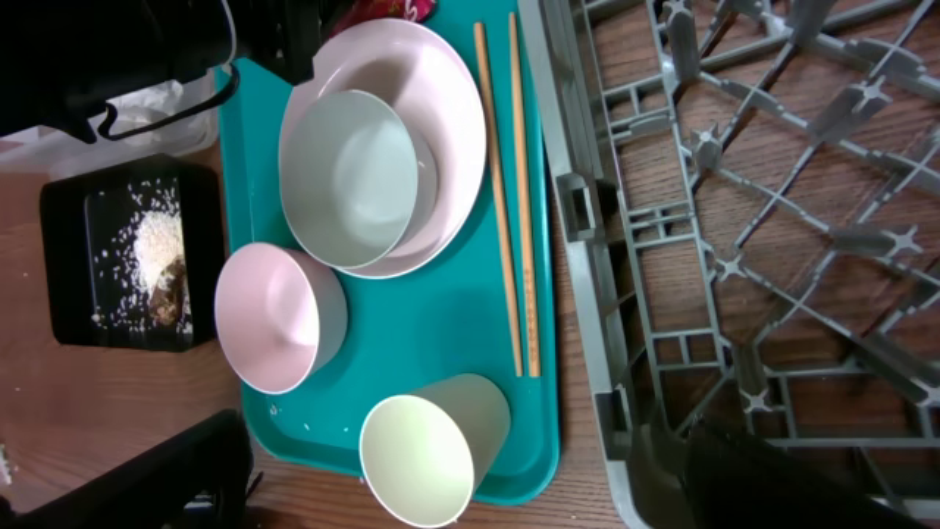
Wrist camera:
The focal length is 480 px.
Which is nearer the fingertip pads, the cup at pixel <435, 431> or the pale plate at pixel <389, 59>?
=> the cup
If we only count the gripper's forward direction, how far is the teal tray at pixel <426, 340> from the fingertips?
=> 0.230 meters
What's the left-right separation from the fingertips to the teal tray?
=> left 0.031 meters
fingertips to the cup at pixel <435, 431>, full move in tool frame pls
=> left 0.019 meters / down 0.136 meters / forward 0.142 meters
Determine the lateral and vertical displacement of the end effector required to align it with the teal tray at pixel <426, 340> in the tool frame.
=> left 0.031 meters / down 0.131 meters
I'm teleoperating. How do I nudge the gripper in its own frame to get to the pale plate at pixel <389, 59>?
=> left 0.057 meters / up 0.062 meters / forward 0.302 meters
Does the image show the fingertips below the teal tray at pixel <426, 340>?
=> yes
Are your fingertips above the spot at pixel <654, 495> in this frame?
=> yes
